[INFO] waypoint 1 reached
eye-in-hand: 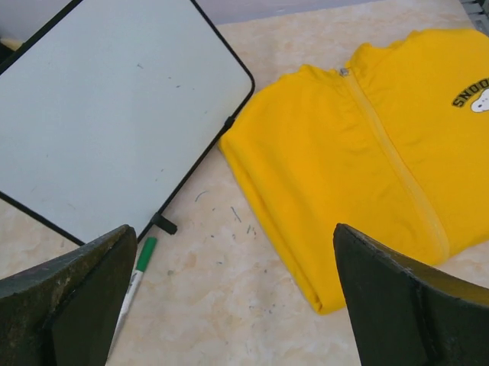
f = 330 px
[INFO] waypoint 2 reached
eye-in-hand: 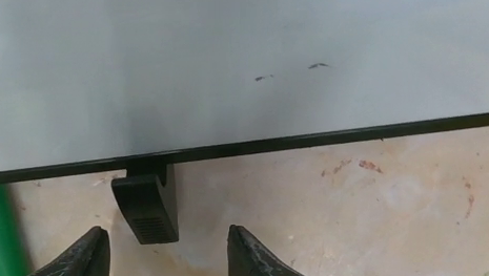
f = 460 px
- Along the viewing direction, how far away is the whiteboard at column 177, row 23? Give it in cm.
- The camera is 9.6 cm from the whiteboard at column 177, row 23.
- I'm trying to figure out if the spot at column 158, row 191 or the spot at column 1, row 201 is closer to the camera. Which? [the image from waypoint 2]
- The spot at column 158, row 191.
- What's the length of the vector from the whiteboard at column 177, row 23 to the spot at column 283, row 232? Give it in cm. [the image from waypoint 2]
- Approximately 9.1 cm.
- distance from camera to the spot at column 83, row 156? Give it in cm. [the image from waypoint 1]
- I'd estimate 34.2 cm.
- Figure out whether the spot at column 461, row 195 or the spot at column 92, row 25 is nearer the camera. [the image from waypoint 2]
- The spot at column 92, row 25 sits closer.
